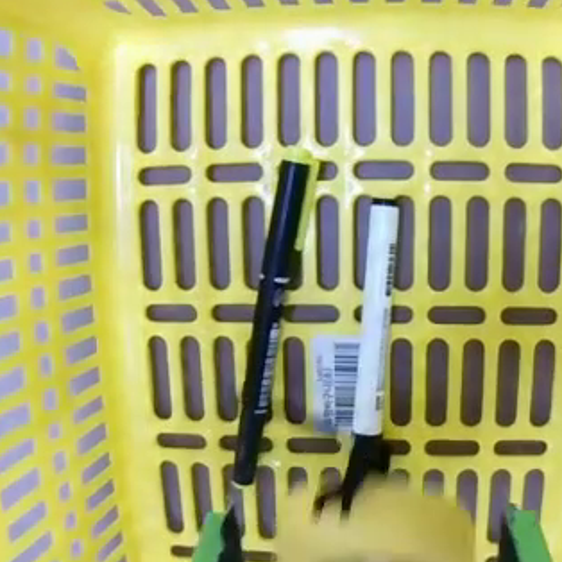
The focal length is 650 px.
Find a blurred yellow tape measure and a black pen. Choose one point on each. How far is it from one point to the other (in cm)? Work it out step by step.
Blurred yellow tape measure: pixel (376, 548), depth: about 21.4 cm
Black pen: pixel (269, 326), depth: about 23.5 cm
Difference across the image: about 8.5 cm
Depth difference = 23.5 - 21.4 = 2.1 cm
Total distance = sqrt(difference across the image^2 + depth difference^2) = sqrt(8.5^2 + 2.1^2) = 8.8 cm
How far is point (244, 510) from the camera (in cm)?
26.4
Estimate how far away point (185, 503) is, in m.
0.265
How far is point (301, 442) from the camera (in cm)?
25.7
